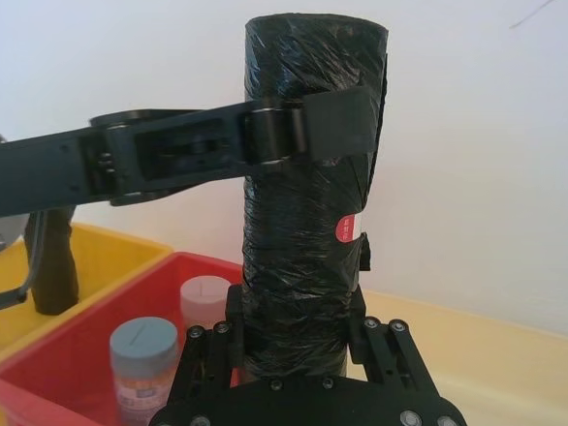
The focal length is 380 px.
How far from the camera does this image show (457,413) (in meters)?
0.10

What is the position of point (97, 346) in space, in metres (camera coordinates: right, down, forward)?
(-0.170, 0.121, 0.341)

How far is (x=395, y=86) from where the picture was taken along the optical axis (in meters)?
0.40

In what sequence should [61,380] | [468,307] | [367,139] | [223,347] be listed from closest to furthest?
[367,139], [223,347], [61,380], [468,307]

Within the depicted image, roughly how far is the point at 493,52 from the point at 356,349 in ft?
1.11

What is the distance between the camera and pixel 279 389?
11.3 centimetres

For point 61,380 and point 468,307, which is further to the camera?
point 468,307

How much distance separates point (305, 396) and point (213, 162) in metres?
0.07

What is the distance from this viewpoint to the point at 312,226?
0.14 m

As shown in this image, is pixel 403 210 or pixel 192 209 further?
pixel 192 209

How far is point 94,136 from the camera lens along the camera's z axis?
0.12 metres

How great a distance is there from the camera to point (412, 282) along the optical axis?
1.473 ft

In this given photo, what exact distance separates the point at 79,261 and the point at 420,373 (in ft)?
1.62

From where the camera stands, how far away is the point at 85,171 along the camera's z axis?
0.399 ft

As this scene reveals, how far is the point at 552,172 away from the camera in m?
0.37

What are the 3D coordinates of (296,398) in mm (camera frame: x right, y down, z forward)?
(3, 53, 109)

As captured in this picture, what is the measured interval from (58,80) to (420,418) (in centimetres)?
61.4

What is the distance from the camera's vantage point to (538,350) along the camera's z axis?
0.37 meters

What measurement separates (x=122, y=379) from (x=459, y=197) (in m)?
0.36

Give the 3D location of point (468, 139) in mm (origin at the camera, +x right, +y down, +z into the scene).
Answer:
(188, -75, 389)

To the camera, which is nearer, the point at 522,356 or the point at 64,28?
the point at 522,356

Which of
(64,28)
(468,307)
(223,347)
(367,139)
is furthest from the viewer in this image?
(64,28)

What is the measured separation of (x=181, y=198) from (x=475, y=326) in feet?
1.26
